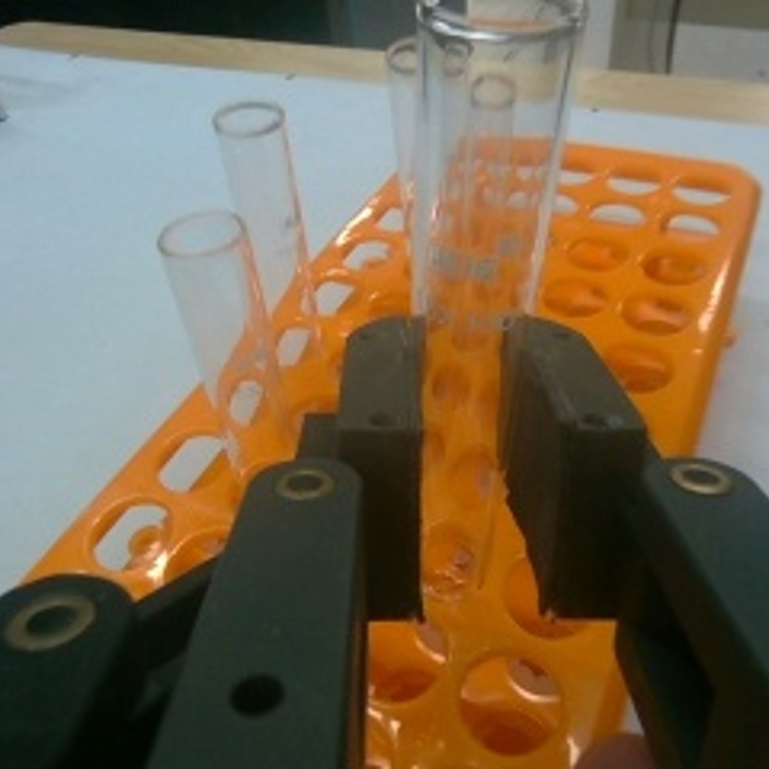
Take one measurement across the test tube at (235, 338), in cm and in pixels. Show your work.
Real span ≈ 1.4 cm
Edge pixels: (194, 352), (268, 329)
Span in the image = √((268 - 194)² + (352 - 329)²) = 77 px
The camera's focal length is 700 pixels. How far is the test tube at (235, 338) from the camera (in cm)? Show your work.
Distance from the camera = focal length · real span / span in the image = 700 · 1.4 / 77 = 12.7 cm
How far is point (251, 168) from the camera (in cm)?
14.7
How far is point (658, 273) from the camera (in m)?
0.207
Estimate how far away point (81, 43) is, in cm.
61.3
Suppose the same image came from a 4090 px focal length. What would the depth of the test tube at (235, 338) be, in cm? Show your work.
Distance from the camera = focal length · real span / span in the image = 4090 · 1.4 / 77 = 74.4 cm
